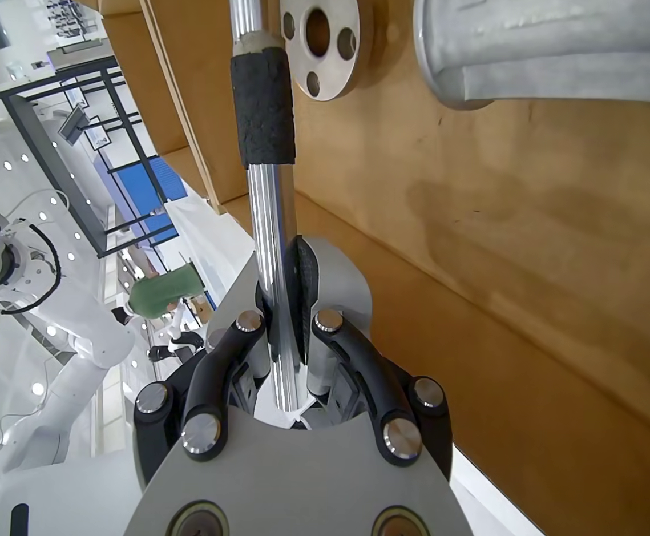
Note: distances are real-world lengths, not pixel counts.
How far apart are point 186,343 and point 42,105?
3.735 metres

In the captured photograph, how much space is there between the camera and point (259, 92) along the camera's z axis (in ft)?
0.228

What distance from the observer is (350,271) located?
0.317ft

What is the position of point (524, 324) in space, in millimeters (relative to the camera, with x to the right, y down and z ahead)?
(92, 26, 129)

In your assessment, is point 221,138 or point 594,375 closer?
point 594,375

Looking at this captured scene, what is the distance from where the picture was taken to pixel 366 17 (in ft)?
0.325

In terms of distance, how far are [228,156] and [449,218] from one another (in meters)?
0.180

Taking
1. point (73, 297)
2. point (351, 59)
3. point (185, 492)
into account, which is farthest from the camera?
point (73, 297)

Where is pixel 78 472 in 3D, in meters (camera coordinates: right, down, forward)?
(-0.406, 0.343, 0.432)

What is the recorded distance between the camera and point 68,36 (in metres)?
2.822

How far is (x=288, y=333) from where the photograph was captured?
4.19 inches

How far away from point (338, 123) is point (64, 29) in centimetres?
510.2

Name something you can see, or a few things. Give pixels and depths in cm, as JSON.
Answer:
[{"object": "flange", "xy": [319, 26], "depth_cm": 11.5}, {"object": "steel rod", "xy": [269, 217], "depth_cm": 8.5}]

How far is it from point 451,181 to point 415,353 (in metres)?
0.080

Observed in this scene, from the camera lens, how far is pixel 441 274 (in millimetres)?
156

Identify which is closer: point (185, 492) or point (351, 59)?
point (185, 492)

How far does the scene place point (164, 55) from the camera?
16.3cm

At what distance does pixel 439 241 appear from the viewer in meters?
0.146
